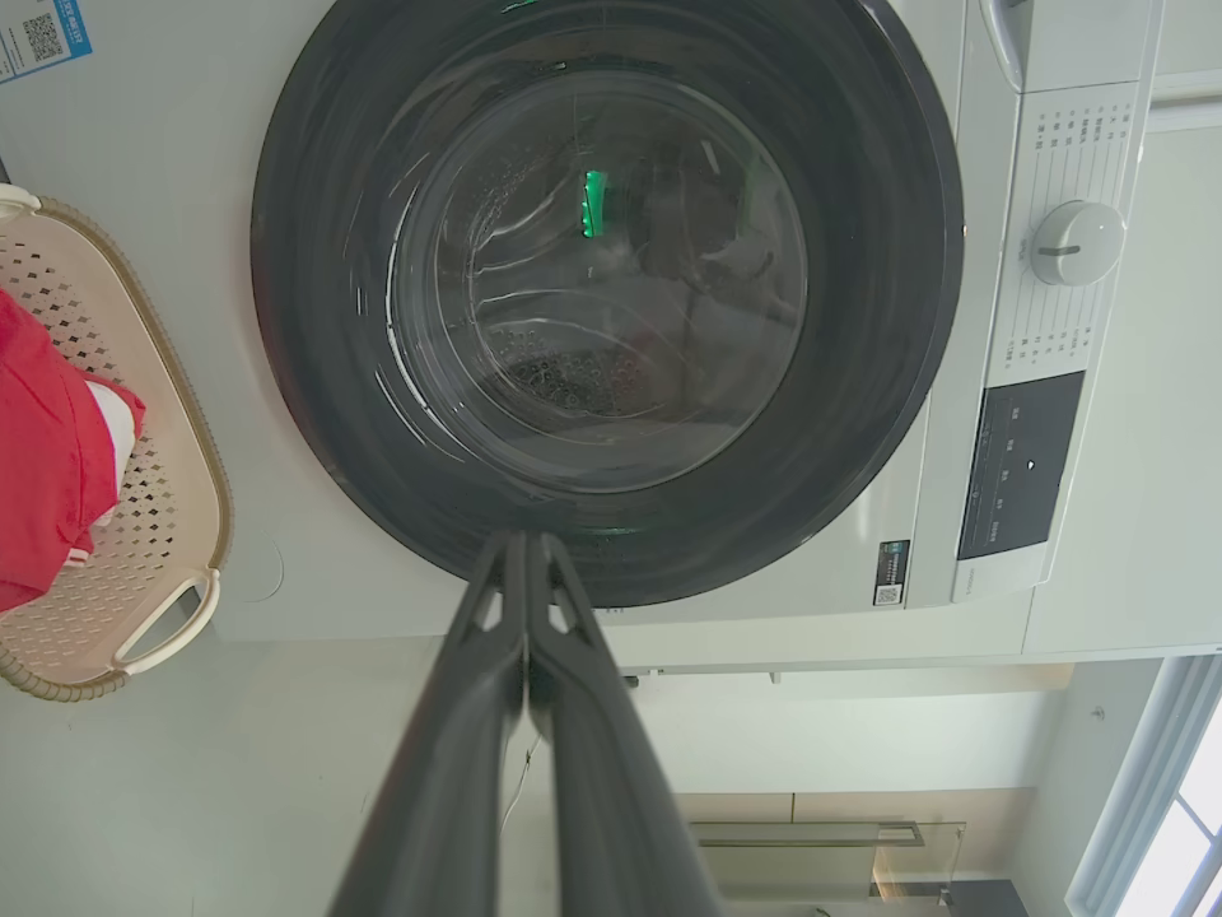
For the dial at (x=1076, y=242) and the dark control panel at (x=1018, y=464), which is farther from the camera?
The dark control panel.
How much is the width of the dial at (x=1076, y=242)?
Approximately 0.052 m.
